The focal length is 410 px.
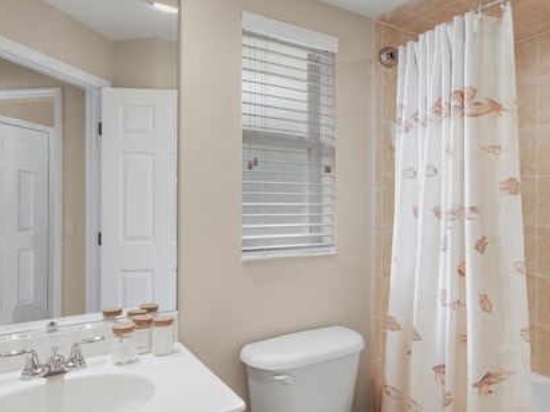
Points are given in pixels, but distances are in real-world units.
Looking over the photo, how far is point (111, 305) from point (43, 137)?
1.87 feet

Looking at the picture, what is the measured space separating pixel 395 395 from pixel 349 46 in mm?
1595

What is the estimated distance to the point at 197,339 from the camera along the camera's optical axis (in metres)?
1.53

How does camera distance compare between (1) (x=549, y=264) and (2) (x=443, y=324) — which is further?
(1) (x=549, y=264)

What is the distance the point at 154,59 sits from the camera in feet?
4.79

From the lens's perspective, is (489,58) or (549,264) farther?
(549,264)

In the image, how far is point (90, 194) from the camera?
1376 mm

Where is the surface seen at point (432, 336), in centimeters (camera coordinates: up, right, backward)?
(-53, 65, -161)

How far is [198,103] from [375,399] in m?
1.59

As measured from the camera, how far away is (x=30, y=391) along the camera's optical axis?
116cm

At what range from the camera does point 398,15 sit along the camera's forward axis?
6.21ft

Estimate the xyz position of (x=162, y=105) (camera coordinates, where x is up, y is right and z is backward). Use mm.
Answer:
(349, -381, -1468)

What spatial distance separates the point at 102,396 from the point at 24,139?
78 cm

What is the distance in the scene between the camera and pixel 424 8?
180 centimetres

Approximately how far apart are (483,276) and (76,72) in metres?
1.53

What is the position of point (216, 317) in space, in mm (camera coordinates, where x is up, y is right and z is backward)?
(-422, -215, -1570)

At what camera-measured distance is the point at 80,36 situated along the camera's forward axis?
1.38 m

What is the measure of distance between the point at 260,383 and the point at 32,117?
1163 millimetres

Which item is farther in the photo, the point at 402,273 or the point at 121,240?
the point at 402,273

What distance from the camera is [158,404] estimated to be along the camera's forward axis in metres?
1.04

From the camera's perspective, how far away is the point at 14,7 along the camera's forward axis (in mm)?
1289
